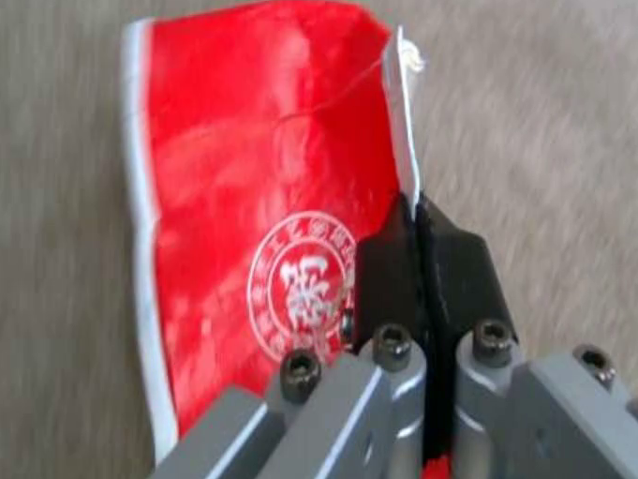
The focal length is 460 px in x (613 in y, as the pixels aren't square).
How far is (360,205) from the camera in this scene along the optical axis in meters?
0.162

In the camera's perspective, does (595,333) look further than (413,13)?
No

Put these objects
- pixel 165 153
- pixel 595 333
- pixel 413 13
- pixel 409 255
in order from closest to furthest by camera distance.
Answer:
pixel 409 255, pixel 165 153, pixel 595 333, pixel 413 13

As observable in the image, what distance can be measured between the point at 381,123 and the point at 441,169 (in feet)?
0.286

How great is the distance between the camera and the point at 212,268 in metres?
0.156

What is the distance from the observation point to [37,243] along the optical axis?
16.4 centimetres

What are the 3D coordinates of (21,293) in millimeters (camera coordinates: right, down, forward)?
(-94, 13, 156)

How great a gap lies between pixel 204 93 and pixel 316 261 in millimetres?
63

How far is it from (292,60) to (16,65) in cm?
10.5

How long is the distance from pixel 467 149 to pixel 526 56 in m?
0.107

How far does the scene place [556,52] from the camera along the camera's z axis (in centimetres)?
32.8

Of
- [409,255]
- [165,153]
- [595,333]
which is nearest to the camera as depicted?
[409,255]

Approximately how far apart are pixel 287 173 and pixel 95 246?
6.9cm

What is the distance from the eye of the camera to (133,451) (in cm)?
14.9

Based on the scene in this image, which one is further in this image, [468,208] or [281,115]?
[468,208]

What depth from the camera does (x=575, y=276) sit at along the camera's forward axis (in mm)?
241

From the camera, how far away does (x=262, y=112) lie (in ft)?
0.566

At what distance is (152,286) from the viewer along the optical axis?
153 mm

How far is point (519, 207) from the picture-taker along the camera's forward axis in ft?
0.812

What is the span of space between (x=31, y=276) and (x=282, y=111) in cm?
9.3

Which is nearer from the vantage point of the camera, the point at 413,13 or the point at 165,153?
the point at 165,153

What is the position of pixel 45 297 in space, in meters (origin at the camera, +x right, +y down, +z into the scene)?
(-0.088, 0.014, 0.158)

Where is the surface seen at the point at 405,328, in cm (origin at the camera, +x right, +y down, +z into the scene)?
(1.8, 1.4, 9.5)
